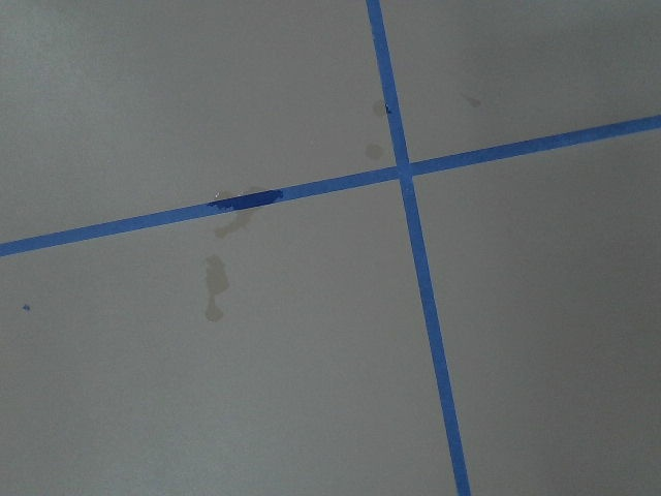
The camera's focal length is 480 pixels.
What's the distance from my viewpoint to point (623, 116) in millimetres?

355

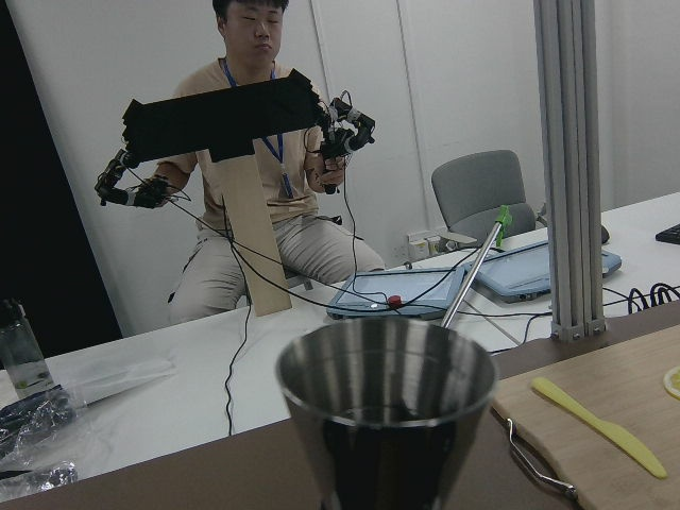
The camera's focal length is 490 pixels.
What's the distance from my viewpoint to point (123, 92) in millimetres?

2206

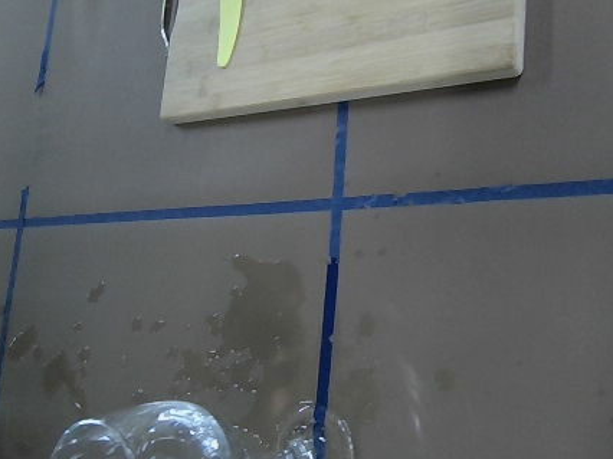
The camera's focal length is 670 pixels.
What's the distance from my viewpoint to point (2, 248) in millimetres?

747

